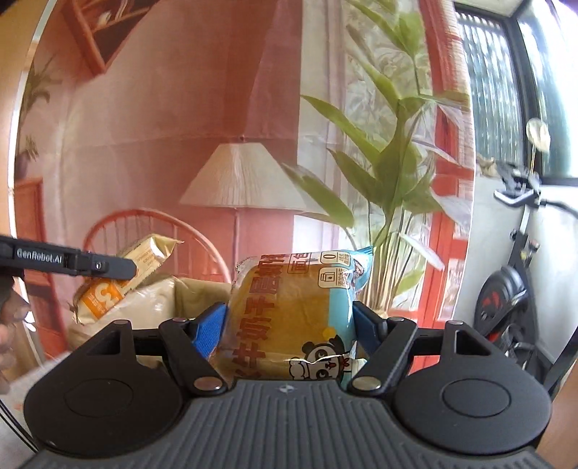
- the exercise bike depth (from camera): 818 millimetres
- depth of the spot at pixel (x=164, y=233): 500 millimetres
